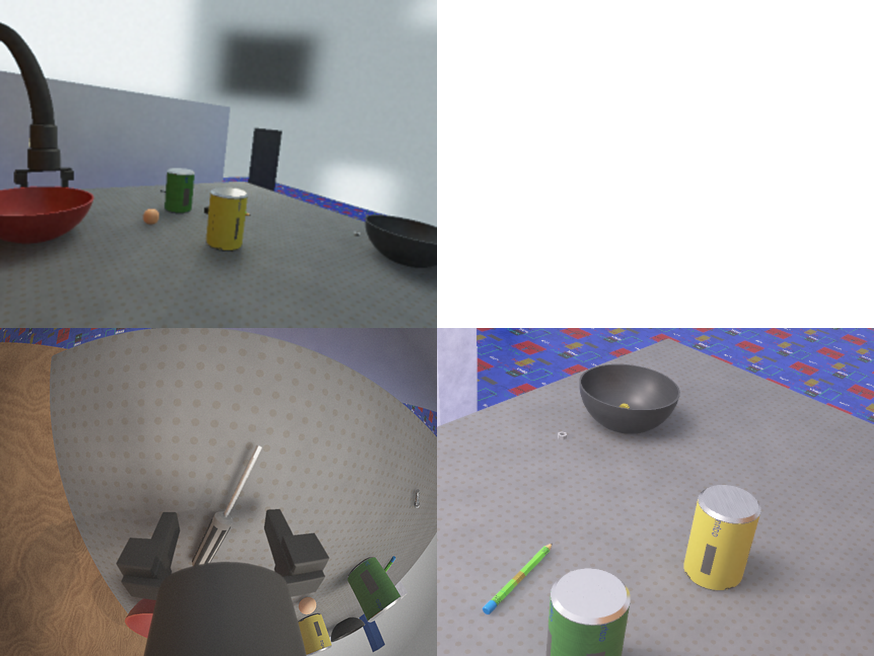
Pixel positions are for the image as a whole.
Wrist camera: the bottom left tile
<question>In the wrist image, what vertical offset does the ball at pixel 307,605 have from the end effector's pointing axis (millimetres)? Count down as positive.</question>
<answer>213</answer>
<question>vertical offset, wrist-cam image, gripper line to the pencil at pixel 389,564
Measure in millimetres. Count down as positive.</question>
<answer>184</answer>
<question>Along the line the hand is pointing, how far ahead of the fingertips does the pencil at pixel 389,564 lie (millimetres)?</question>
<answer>31</answer>
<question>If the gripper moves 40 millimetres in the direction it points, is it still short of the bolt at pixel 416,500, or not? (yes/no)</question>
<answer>no</answer>
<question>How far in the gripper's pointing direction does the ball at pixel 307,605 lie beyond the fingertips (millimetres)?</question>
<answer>8</answer>
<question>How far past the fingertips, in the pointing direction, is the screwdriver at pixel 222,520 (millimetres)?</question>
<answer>6</answer>
